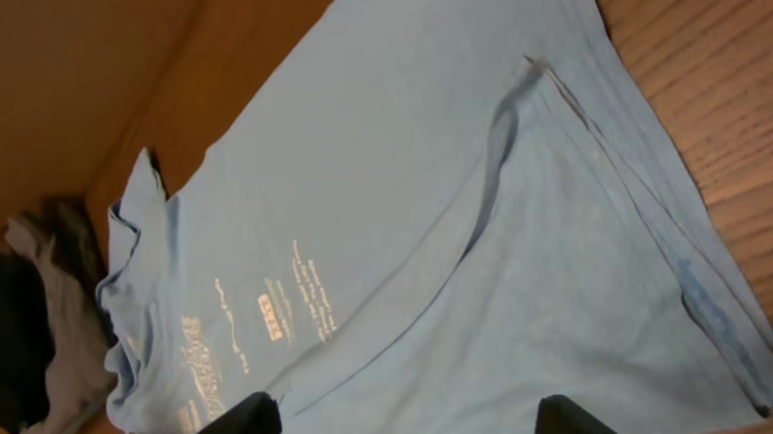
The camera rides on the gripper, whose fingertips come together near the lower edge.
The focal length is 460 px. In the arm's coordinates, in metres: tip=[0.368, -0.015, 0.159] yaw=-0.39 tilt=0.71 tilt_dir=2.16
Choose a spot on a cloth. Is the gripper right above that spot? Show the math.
Cloth: at (496, 239)
Going straight down, the gripper lands at: (600, 305)
Error right in the picture ≈ -0.059 m
Error up in the picture ≈ 0.032 m
Picture right, in the arm's axes = (cos(yaw), sin(yaw)) = (cos(-0.39), sin(-0.39)) = (0.925, -0.380)
Picture up, in the arm's axes = (-sin(yaw), cos(yaw)) = (0.380, 0.925)
Move = error right × picture right + error up × picture up = -0.059 × (0.925, -0.380) + 0.032 × (0.380, 0.925) = (-0.042, 0.052) m
Goal = tip + move = (0.368, -0.015) + (-0.042, 0.052) = (0.326, 0.037) m
Distance to move = √((-0.042)² + 0.052²) = 0.067 m
Lined up (within 0.02 m)? 0.067 ≥ 0.02, so no
